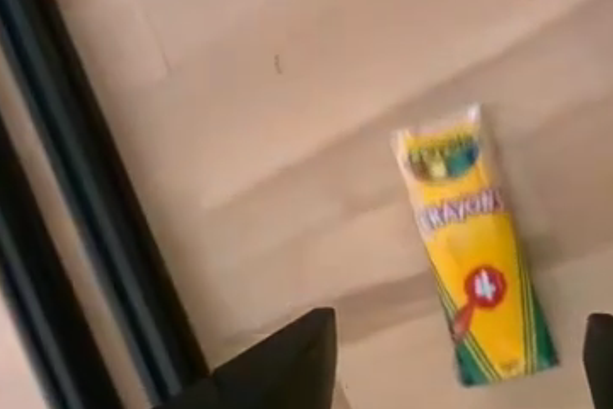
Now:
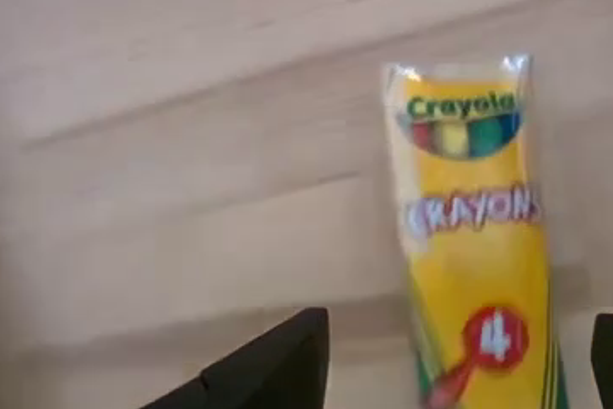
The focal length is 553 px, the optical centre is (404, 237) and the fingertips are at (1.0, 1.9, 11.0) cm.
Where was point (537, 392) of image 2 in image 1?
[518, 317]
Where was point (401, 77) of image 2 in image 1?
[401, 139]
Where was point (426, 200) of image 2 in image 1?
[428, 210]
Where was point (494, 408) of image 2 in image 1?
[492, 330]
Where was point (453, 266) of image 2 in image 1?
[451, 247]
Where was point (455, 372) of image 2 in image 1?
[462, 312]
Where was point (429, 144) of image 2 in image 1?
[425, 175]
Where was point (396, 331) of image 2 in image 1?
[433, 293]
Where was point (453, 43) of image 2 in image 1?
[443, 102]
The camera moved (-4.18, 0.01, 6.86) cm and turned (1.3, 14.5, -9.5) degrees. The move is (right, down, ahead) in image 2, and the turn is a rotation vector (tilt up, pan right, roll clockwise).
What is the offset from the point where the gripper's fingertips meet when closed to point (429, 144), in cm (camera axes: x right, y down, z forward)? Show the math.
In image 1: (425, 175)
Lens distortion: small
Without the rotation = (425, 175) rotated by (-1.3, -14.5, 9.5) degrees = (293, 179)
Disparity in x = 293 - 429 = -136 px
Pixels from centre = 293 - 404 = -111 px
Depth = (focal length * move right - pixels from centre * move ahead) / disparity = (553 * (-4.18) - (-111) * 6.86) / (-136) = (-2311.54 - (-761.46)) / (-136) = -1550.08 / (-136) = 11.4 cm
Right of the camera = (x - centre x) * depth / focal length = (429 - 404) * 11.4 / 553 = 0.5 cm
Down from the camera = (y - centre y) * depth / focal length = (144 - 237) * 11.4 / 553 = -1.9 cm
From the fingertips = (right, down, depth) - fingertips = (0.5, -1.9, 11.4) - (1.0, 1.9, 11.0) = (-0.5, -3.8, 0.4) cm
If I closed now, would that point be between the fingertips? no
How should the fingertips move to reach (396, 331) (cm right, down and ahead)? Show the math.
In image 1: (433, 293)
Lens distortion: small
Without the rotation = (433, 293) rotated by (-1.3, -14.5, 9.5) degrees = (281, 299)
Disparity in x = 281 - 396 = -115 px
Pixels from centre = 281 - 404 = -123 px
Depth = (focal length * move right - pixels from centre * move ahead) / disparity = (553 * (-4.18) - (-123) * 6.86) / (-115) = (-2311.54 - (-843.78)) / (-115) = -1467.76 / (-115) = 12.8 cm
Right of the camera = (x - centre x) * depth / focal length = (396 - 404) * 12.8 / 553 = -0.2 cm
Down from the camera = (y - centre y) * depth / focal length = (331 - 237) * 12.8 / 553 = 2.2 cm
From the fingertips = (right, down, depth) - fingertips = (-0.2, 2.2, 12.8) - (1.0, 1.9, 11.0) = (-1.2, 0.3, 1.8) cm
If I closed now, would that point be between the fingertips? no
